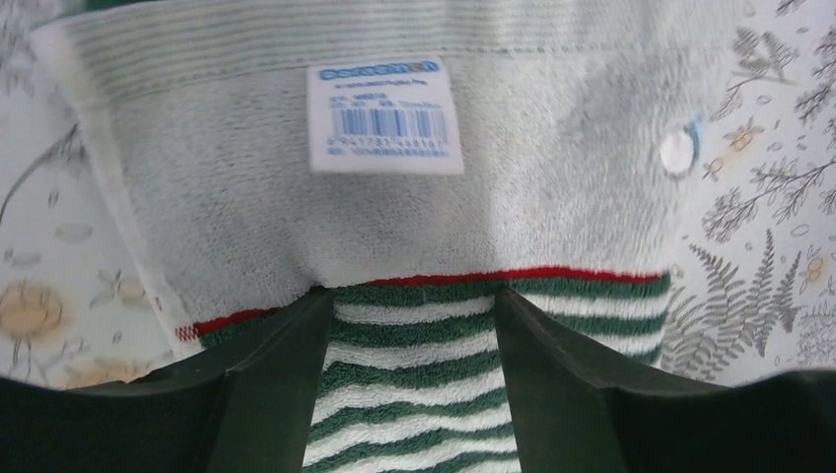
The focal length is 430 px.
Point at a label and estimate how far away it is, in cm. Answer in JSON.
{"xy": [382, 108], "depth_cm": 12.8}
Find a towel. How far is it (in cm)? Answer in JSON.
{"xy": [588, 76], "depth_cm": 13.6}
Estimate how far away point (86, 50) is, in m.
0.11
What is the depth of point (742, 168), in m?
0.18
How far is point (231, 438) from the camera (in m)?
0.07
